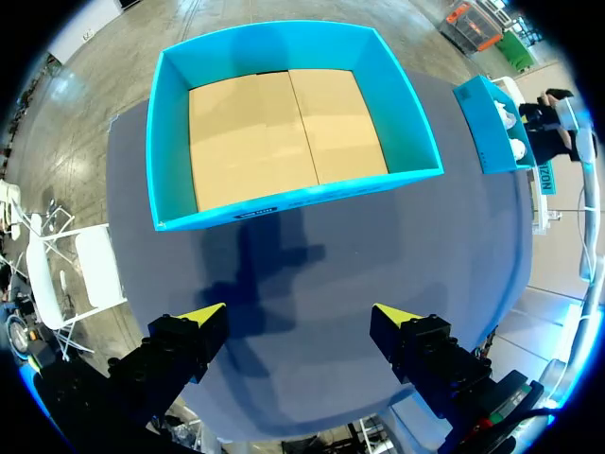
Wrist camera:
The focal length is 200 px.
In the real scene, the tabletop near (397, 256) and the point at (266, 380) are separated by 0.383 m, point to point.
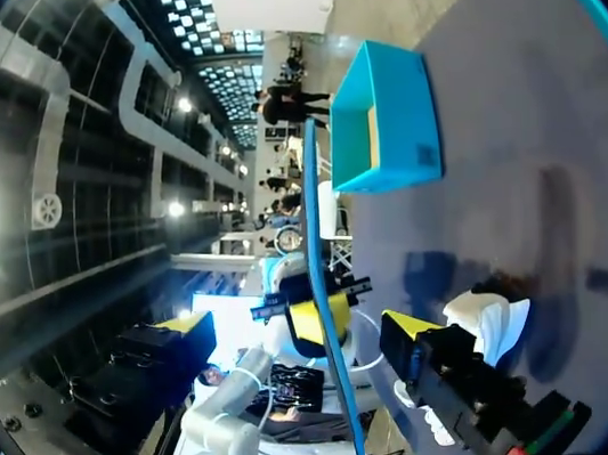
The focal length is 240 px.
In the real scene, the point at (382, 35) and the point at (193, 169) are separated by 6.721 m, point to point.
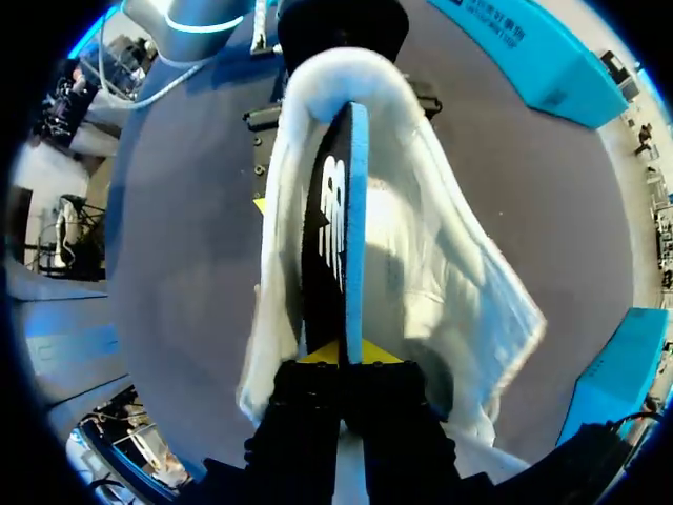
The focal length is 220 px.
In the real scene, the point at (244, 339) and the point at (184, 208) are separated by 0.140 m, point to point.
